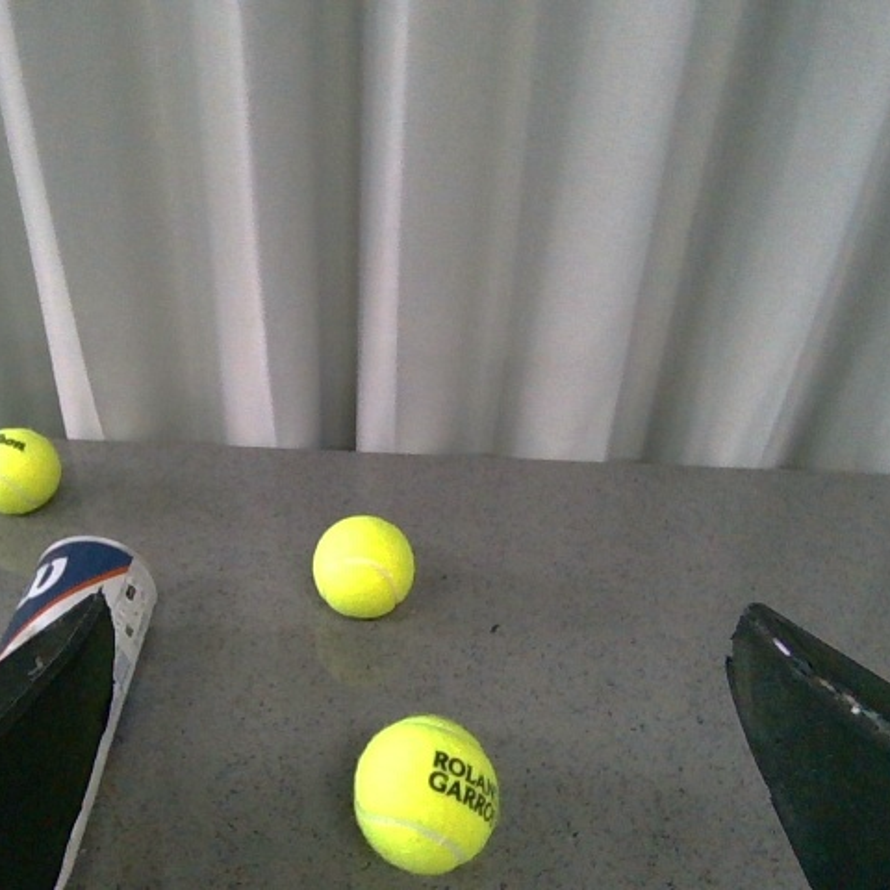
<question>Tell me the sideways offset of the ball at (425, 783) relative to the end effector.</question>
<answer>0.025 m to the right.</answer>
<question>How far does the hand need to go straight ahead to be even with the ball at (425, 783)?</question>
<answer>0.131 m.</answer>
